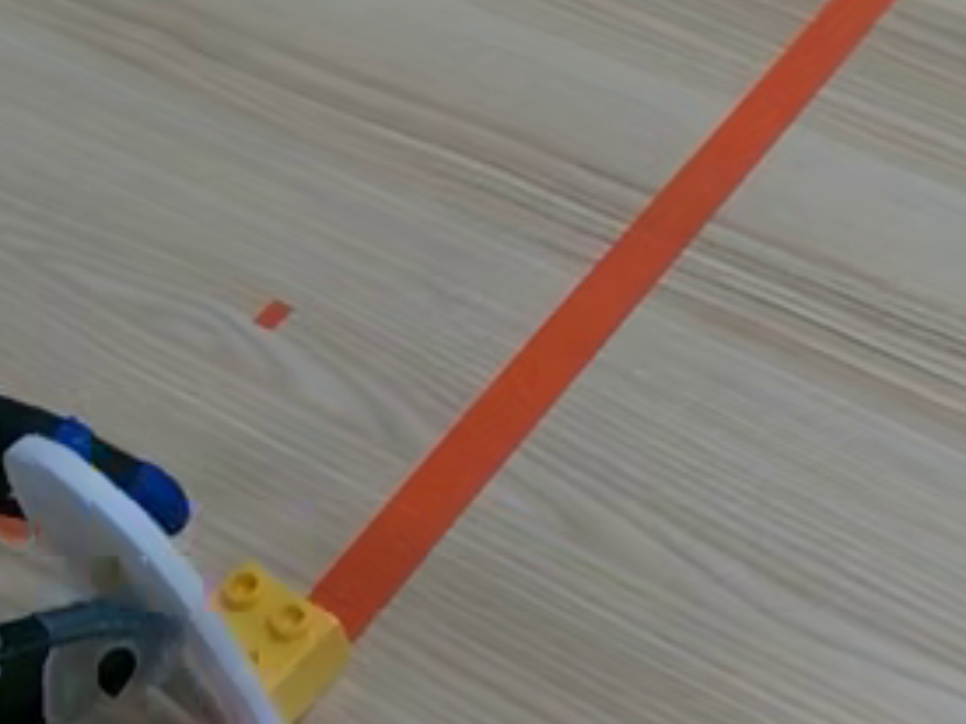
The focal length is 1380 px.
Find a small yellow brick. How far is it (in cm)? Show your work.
Position in the image: (295, 645)
Opposite edges: (242, 566), (323, 688)
Span in the image = sqrt((323 - 242)^2 + (688 - 566)^2) = 146 px
Actual span ≈ 3.7 cm
Depth = focal length * actual span / span in the image = 1380 * 3.7 / 146 = 35.0 cm
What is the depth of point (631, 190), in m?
0.433
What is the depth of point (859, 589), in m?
0.354
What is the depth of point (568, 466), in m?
0.377
